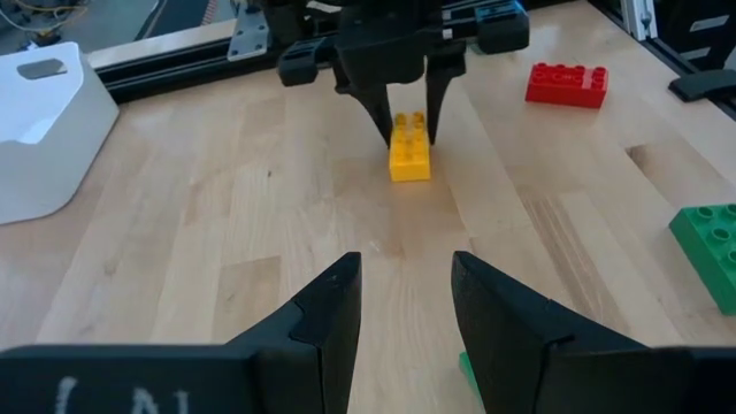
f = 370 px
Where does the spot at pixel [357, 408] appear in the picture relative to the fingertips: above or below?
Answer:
Below.
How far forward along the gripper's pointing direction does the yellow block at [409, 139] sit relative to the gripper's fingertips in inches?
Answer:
Around 8.3 inches.
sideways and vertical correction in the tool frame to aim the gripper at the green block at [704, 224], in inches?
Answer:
Right by 7.6 inches, then down by 1.2 inches.
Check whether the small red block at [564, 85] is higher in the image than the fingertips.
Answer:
Yes.
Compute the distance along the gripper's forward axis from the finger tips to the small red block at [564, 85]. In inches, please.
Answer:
Around 9.8 inches.
